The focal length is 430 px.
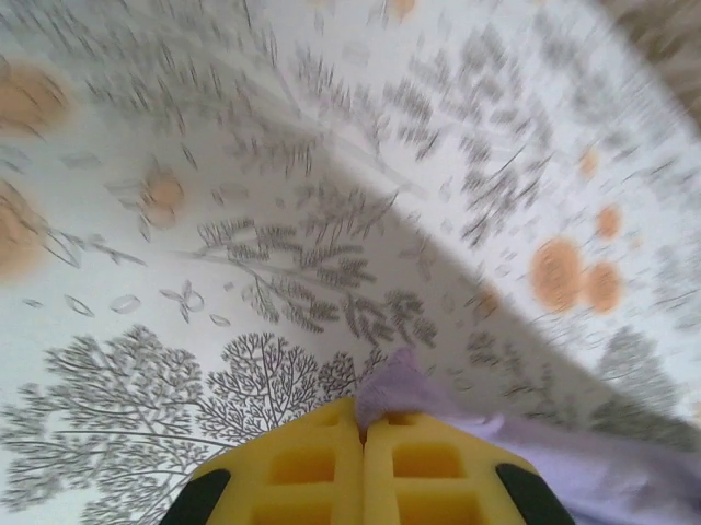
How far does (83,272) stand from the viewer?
0.127 metres

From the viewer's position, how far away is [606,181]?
246mm

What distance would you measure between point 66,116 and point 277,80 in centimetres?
6.9

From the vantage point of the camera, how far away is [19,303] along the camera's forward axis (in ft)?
0.393

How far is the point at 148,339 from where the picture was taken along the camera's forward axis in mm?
135

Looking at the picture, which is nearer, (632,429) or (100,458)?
(100,458)

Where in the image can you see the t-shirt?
(400, 385)

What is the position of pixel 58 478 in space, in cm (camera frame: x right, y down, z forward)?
(-8.7, 6.3, 12.4)

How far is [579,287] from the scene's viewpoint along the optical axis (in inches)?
9.23

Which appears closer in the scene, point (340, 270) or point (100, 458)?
point (100, 458)

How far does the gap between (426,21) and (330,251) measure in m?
0.113

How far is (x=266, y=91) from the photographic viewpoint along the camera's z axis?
0.153 m

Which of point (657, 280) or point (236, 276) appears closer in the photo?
point (236, 276)

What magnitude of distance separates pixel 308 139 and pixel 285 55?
32 mm

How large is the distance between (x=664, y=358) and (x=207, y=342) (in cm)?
28.5

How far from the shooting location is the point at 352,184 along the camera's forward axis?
169mm

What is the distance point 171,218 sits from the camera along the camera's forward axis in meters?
0.138

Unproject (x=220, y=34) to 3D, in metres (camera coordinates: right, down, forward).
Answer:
(-0.046, -0.079, 0.146)
